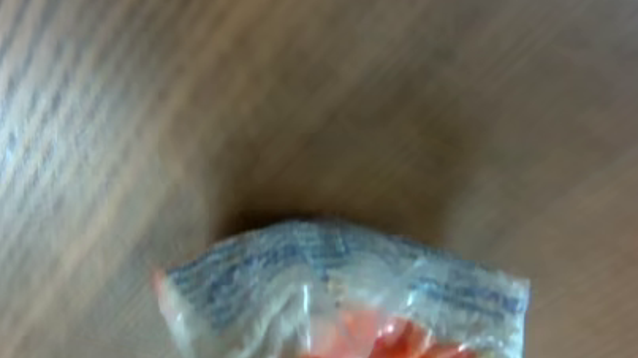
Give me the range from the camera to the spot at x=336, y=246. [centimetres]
~9.6 centimetres.
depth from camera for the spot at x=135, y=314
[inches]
~4.5 inches.
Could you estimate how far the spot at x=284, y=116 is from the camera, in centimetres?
~9.4 centimetres.
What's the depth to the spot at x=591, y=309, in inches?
~5.4 inches.
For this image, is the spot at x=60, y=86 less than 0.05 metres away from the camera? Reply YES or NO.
NO.
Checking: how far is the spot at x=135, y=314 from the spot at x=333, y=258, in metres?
~0.054 metres.
